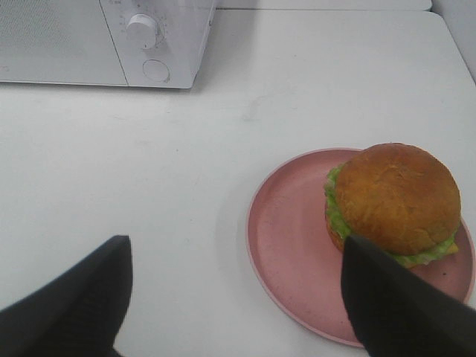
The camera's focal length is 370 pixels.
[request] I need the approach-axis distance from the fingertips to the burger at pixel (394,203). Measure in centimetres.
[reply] 17.2 cm
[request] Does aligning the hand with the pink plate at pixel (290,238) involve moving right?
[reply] yes
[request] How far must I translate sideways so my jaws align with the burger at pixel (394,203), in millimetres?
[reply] right 132 mm
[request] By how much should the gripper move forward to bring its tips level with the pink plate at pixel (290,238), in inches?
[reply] 8.9 in
